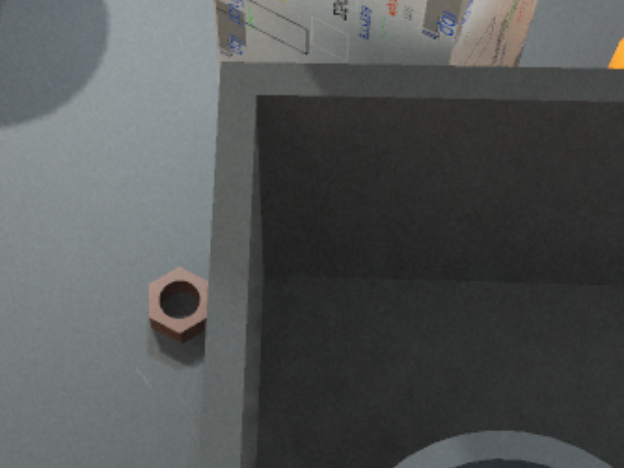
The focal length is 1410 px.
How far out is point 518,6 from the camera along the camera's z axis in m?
0.419

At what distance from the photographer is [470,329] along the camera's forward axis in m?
0.444

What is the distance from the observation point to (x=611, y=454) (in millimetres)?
429

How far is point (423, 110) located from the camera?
1.146ft

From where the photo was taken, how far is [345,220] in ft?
1.346
